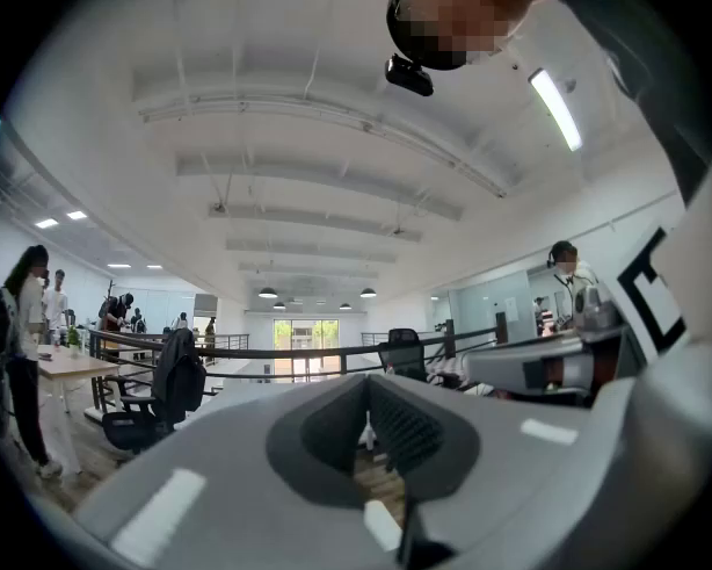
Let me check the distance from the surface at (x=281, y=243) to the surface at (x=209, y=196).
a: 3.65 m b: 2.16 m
b
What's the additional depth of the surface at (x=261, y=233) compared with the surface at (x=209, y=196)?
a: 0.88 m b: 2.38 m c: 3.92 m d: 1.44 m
d
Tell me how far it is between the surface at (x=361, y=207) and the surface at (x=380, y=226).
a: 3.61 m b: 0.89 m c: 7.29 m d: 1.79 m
b
